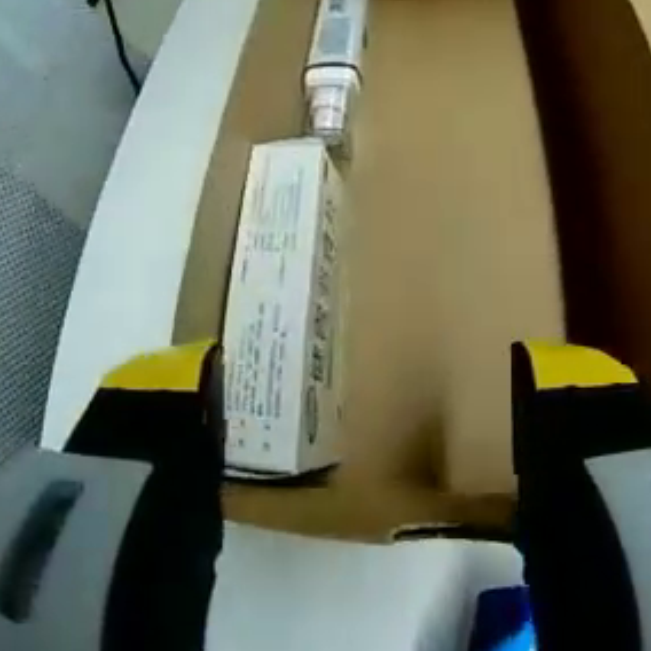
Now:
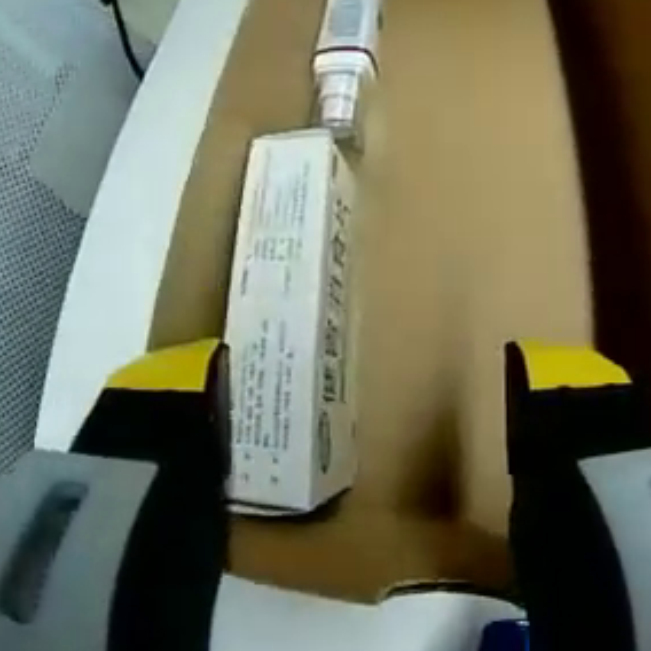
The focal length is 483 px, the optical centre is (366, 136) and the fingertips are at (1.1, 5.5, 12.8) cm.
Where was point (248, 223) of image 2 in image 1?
[248, 218]
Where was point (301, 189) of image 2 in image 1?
[296, 190]
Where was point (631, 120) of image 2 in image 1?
[594, 130]
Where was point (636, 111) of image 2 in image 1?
[598, 121]
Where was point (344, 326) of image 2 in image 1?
[331, 314]
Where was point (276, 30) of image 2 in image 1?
[273, 49]
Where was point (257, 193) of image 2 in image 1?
[257, 192]
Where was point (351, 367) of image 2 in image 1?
[338, 351]
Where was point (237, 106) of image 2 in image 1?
[242, 120]
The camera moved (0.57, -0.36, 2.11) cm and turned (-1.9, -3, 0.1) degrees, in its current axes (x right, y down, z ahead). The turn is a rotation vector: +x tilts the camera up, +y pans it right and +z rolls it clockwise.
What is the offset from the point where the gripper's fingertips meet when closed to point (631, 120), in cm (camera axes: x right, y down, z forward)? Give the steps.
Match in image 1: (594, 130)
Lens distortion: too large to triangulate
Depth ~ 17.7 cm
Right of the camera ~ 10.9 cm
Down from the camera ~ -0.7 cm
Offset = (right, down, depth) - fingertips = (10.9, -0.7, 17.7) - (1.1, 5.5, 12.8) = (9.8, -6.2, 4.9) cm
If I closed now, would that point be between the fingertips? no
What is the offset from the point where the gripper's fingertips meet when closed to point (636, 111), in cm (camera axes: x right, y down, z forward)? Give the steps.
Match in image 1: (598, 121)
Lens distortion: too large to triangulate
Depth ~ 17.4 cm
Right of the camera ~ 10.9 cm
Down from the camera ~ -1.0 cm
Offset = (right, down, depth) - fingertips = (10.9, -1.0, 17.4) - (1.1, 5.5, 12.8) = (9.8, -6.5, 4.6) cm
If I closed now, would that point be between the fingertips? no
